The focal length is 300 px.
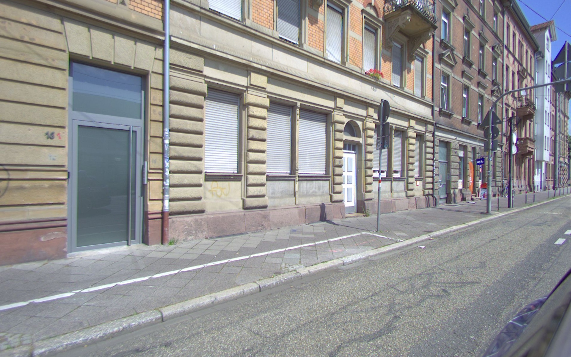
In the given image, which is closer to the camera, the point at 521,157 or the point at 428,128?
the point at 428,128

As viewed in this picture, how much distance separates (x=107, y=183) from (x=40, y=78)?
6.41ft

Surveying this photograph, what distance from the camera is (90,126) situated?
5.48 meters

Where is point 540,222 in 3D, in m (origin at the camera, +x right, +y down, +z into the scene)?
(8.97, 1.57, 10.24)

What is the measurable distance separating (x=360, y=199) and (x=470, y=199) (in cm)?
1114

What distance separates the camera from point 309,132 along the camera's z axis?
9292mm

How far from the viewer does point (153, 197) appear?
595 cm

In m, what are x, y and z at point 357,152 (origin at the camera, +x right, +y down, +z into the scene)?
(2.82, -0.80, 11.02)

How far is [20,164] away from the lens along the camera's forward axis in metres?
4.65

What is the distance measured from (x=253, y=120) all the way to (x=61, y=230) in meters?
4.48

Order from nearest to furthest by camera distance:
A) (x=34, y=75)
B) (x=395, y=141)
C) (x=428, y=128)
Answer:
(x=34, y=75)
(x=395, y=141)
(x=428, y=128)

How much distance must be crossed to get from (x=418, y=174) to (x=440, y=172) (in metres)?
1.91

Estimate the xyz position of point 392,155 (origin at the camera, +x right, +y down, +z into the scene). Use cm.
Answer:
(460, -79, 1226)

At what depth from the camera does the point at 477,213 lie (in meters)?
12.0

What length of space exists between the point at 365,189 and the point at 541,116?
34.1 m

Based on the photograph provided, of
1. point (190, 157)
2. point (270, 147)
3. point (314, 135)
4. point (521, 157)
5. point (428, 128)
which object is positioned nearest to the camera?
point (190, 157)

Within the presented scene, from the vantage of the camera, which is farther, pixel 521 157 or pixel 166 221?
pixel 521 157

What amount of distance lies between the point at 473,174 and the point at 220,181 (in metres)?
18.6

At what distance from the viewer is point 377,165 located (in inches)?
467

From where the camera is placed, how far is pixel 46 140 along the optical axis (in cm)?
484

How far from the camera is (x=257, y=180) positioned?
297 inches

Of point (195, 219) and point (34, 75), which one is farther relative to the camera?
point (195, 219)

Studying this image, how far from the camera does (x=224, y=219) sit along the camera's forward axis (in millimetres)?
6908
